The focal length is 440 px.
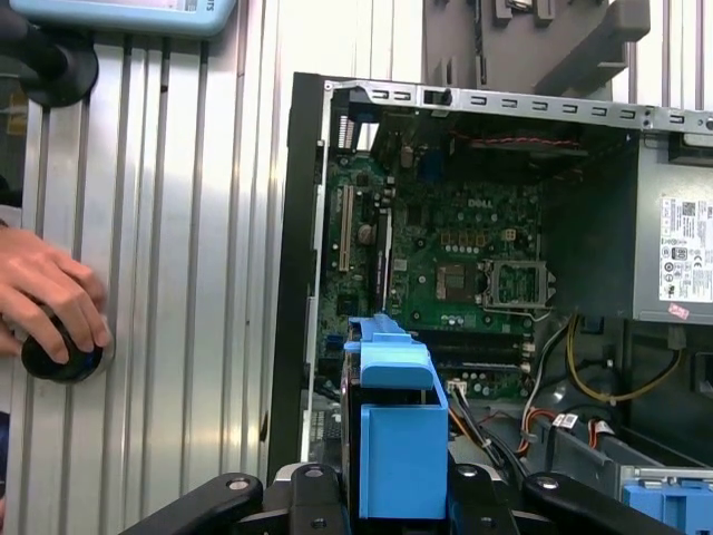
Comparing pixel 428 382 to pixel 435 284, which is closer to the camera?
pixel 428 382

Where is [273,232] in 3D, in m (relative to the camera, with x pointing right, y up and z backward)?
(-0.085, 0.043, -0.469)

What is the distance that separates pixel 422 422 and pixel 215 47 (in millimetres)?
488

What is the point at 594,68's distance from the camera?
0.419 m

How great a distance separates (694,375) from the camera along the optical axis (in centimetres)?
32.6

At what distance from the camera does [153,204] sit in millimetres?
463

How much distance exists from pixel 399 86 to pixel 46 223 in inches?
15.42

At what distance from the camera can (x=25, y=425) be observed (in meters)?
0.446

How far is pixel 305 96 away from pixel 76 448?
0.420 meters

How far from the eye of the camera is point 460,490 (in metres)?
0.106

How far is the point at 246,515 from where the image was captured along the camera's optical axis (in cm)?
10.3

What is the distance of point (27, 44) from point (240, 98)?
19.3cm

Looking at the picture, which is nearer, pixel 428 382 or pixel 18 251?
pixel 428 382

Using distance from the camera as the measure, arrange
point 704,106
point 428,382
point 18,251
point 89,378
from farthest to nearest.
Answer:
point 704,106 > point 89,378 > point 18,251 > point 428,382

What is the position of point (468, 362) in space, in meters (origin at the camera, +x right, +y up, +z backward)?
(0.115, -0.091, -0.445)

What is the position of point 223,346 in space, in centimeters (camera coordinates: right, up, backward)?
(-13.6, -7.7, -46.2)

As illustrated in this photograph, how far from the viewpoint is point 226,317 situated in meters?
0.463

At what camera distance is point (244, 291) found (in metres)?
0.465

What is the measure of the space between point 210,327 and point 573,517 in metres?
0.414

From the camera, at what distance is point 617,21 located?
1.130 ft

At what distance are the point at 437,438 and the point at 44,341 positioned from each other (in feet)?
1.312

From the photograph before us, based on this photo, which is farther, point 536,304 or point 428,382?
point 536,304

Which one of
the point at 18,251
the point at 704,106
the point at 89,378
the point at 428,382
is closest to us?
the point at 428,382
